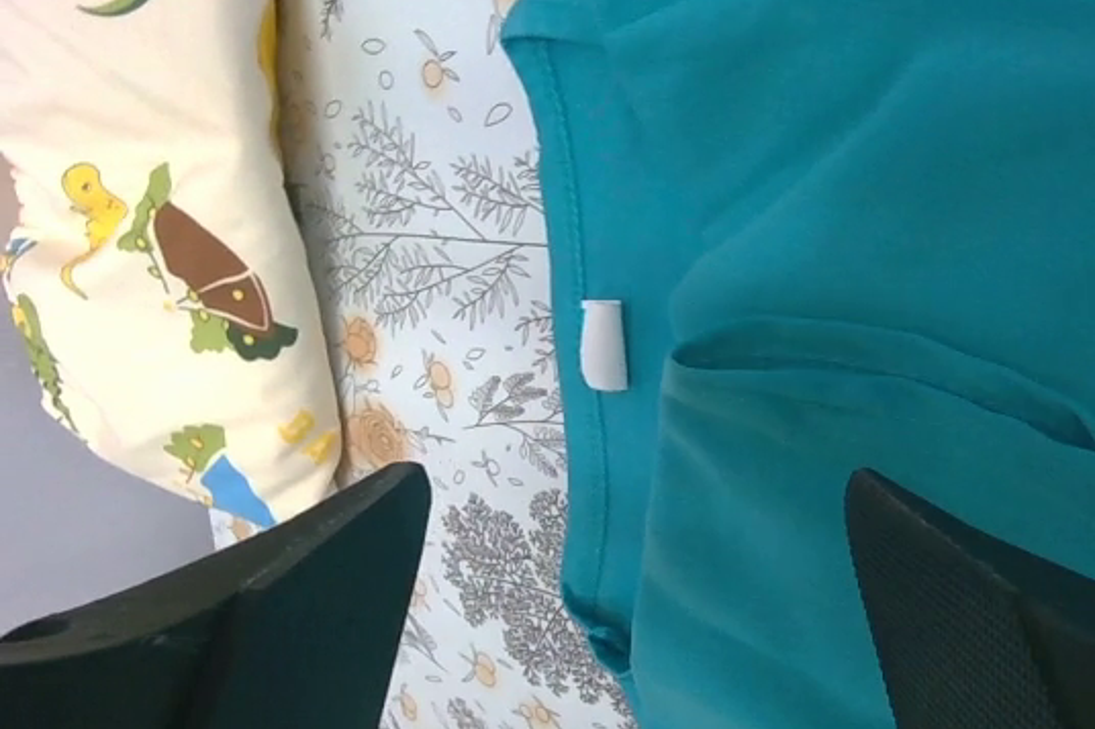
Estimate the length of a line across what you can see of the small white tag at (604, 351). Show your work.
Physical span ≈ 2.6 cm
Endpoints: (604, 301), (604, 393)
Span in the image = 393 − 301 = 92 px
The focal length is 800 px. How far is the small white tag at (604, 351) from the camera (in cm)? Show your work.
Distance = focal length × physical span / span in the image = 800 × 2.6 / 92 = 22.6 cm
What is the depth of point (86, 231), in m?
0.28
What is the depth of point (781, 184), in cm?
18.1
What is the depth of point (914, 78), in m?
0.16
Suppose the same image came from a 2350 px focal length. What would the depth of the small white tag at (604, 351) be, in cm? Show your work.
Distance = focal length × physical span / span in the image = 2350 × 2.6 / 92 = 66.4 cm
